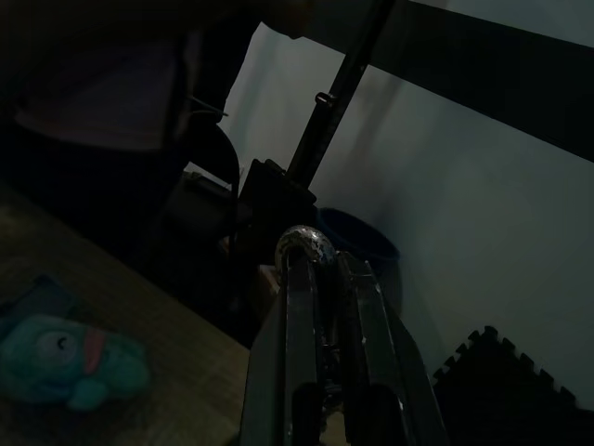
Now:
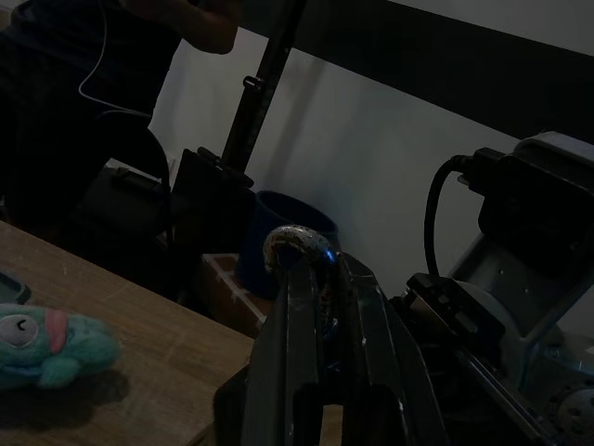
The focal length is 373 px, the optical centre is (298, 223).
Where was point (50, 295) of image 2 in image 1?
[100, 306]
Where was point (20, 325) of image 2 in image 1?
[61, 343]
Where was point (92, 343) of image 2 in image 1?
[124, 368]
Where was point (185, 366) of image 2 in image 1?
[214, 399]
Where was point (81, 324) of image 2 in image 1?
[117, 348]
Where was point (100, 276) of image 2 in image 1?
[149, 291]
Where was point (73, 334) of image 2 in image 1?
[108, 357]
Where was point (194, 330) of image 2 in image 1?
[230, 359]
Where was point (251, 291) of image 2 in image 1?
hidden
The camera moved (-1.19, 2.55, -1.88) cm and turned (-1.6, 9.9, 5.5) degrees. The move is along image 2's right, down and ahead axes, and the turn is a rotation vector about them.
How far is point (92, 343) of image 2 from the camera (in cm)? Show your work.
Same point in image 1: (124, 368)
Lens distortion: small
Corrected for the turn = (124, 368) rotated by (1.6, -9.9, -5.5) degrees = (57, 391)
Shift in y = 391 - 343 = 48 px
Pixels from centre = 391 - 223 = 168 px
Depth = (focal length * move down - pixels from centre * move ahead) / shift = (373 * 2.55 - 168 * (-1.88)) / 48 = (951.15 - (-315.84)) / 48 = 1266.99 / 48 = 26.4 cm
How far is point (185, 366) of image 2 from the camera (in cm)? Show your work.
Same point in image 1: (214, 399)
Lens distortion: small
Corrected for the turn = (214, 399) rotated by (1.6, -9.9, -5.5) degrees = (163, 406)
Shift in y = 406 - 366 = 40 px
Pixels from centre = 406 - 223 = 183 px
Depth = (focal length * move down - pixels from centre * move ahead) / shift = (373 * 2.55 - 183 * (-1.88)) / 40 = (951.15 - (-344.04)) / 40 = 1295.19 / 40 = 32.4 cm
